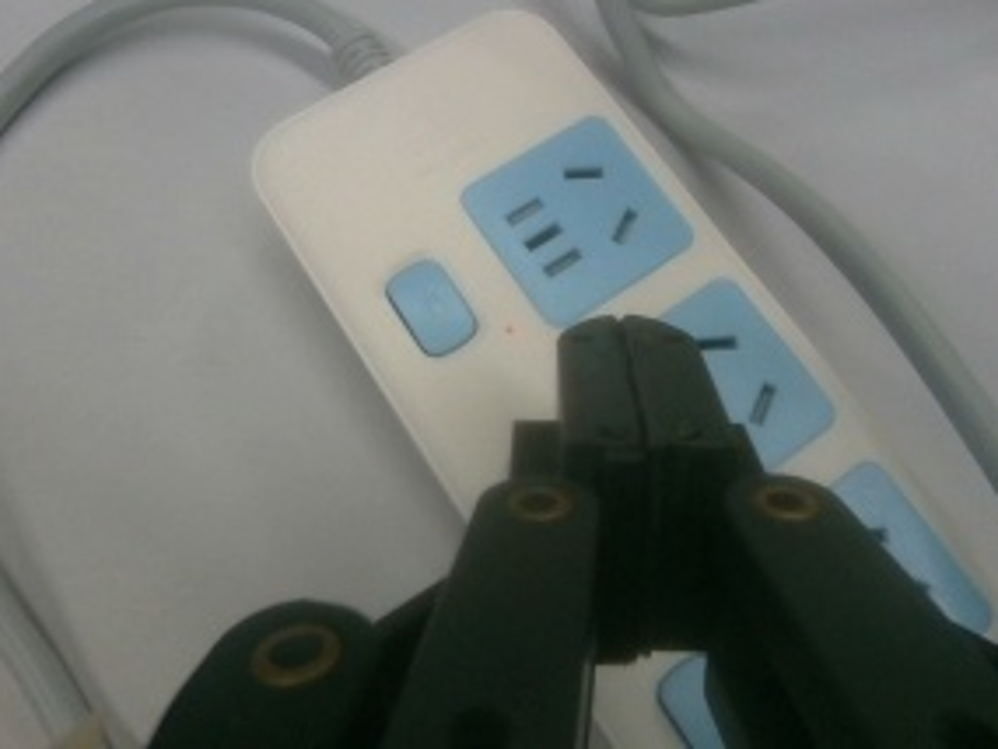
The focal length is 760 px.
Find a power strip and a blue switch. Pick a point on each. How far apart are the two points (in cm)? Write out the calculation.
Power strip: pixel (513, 225), depth ~ 14.6 cm
Blue switch: pixel (432, 309), depth ~ 14.0 cm
Difference in the image plane ~ 2.2 cm
Depth difference = 14.6 - 14.0 = 0.6 cm
Straight-line distance = sqrt(difference in the image plane**2 + depth difference**2) = sqrt(2.2**2 + 0.6**2) = 2.3 cm
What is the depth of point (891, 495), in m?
0.134
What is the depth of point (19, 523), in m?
0.153
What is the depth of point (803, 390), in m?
0.139
